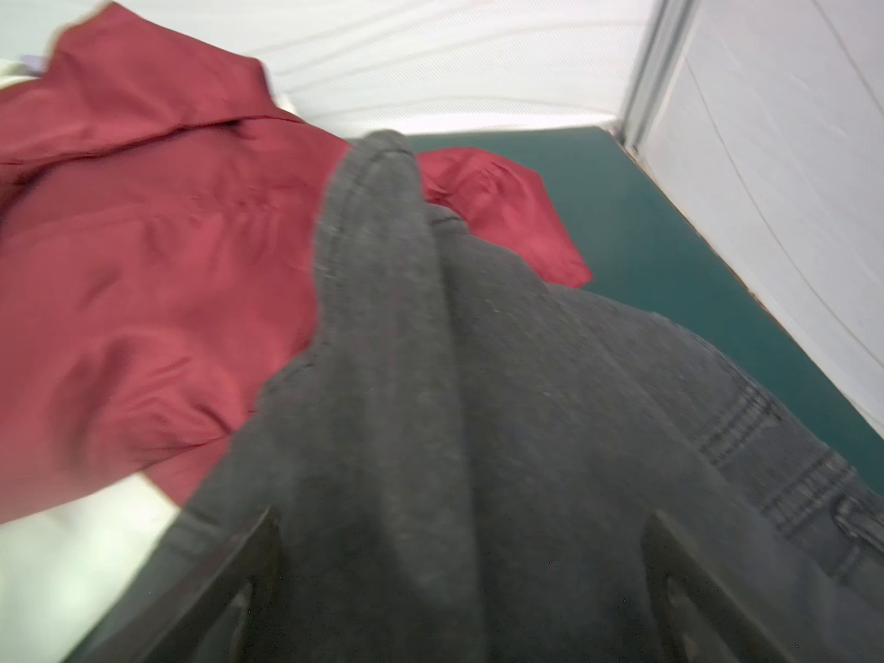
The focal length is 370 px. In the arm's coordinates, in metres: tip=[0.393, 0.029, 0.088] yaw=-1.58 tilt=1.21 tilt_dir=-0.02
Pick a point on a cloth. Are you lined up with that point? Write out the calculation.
Cloth: at (118, 191)
Going straight down, the gripper lands at: (434, 592)
Offset right in the picture: about -0.167 m
Offset up in the picture: about 0.151 m
Picture right, in the arm's axes = (cos(yaw), sin(yaw)) = (cos(-1.58), sin(-1.58)) = (-0.009, -1.000)
Picture up, in the arm's axes = (-sin(yaw), cos(yaw)) = (1.000, -0.009)
Move = offset right * picture right + offset up * picture up = -0.167 * (-0.009, -1.000) + 0.151 * (1.000, -0.009) = (0.153, 0.166) m
Goal = tip + move = (0.393, 0.029) + (0.153, 0.166) = (0.546, 0.195) m
Distance to move = sqrt(0.153^2 + 0.166^2) = 0.226 m
Lined up (within 0.02 m)? 0.226 >= 0.02, so no
